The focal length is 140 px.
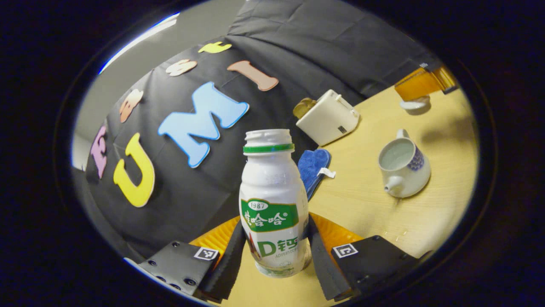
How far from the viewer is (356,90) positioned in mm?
656

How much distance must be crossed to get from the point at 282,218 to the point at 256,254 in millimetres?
61

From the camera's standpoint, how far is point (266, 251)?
92 millimetres

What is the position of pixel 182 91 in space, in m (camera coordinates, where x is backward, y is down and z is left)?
(-0.479, -0.353, 0.438)

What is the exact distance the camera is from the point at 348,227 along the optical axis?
157mm

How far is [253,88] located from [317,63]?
49.0 cm

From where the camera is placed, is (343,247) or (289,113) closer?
(343,247)

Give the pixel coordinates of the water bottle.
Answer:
(272, 201)

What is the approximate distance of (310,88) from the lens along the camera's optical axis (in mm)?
583

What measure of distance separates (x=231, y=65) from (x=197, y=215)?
80.5cm

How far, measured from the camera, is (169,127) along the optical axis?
1.447ft

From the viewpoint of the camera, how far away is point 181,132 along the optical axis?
0.445 meters

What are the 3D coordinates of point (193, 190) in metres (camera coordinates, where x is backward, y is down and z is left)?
(-0.417, 0.141, 0.286)

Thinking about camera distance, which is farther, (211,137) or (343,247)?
(211,137)

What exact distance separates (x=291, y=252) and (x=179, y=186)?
48.4 cm

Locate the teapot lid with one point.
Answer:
(415, 103)

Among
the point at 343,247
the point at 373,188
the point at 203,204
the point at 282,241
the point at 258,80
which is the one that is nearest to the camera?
the point at 343,247

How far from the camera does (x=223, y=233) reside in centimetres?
9.4

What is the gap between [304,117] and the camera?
1.453ft
